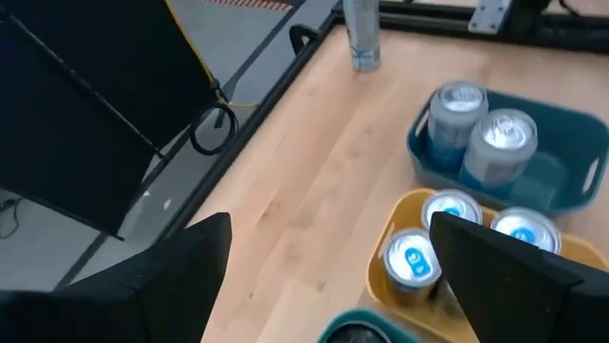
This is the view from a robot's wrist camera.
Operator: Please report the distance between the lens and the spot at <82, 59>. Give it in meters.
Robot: 1.204 m.
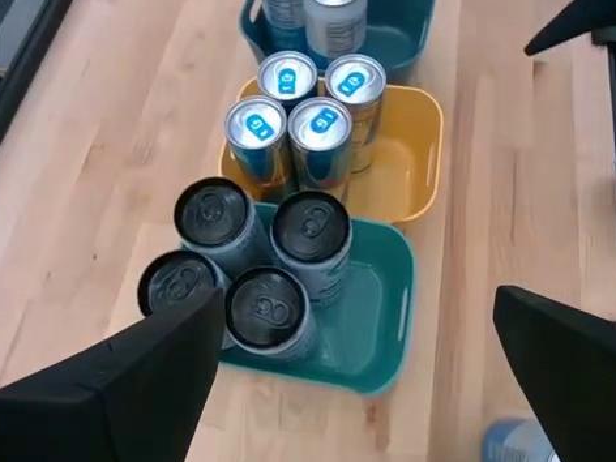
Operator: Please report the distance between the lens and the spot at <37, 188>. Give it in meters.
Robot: 0.496 m.
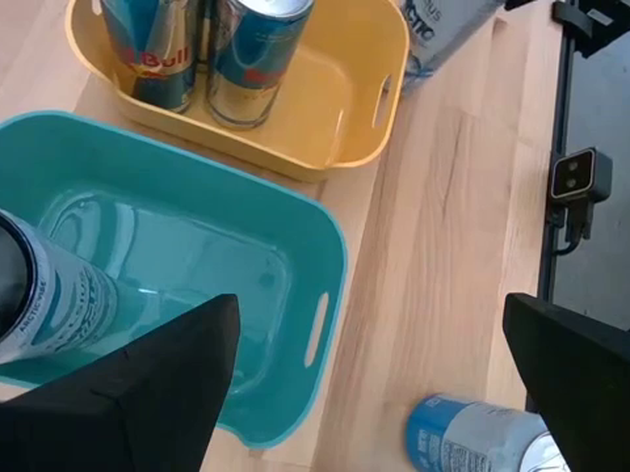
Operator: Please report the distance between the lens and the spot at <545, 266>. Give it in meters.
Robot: 0.406 m.
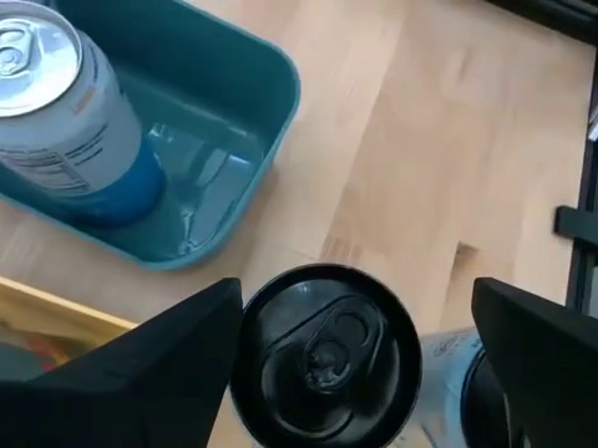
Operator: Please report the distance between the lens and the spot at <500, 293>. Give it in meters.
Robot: 0.094 m.
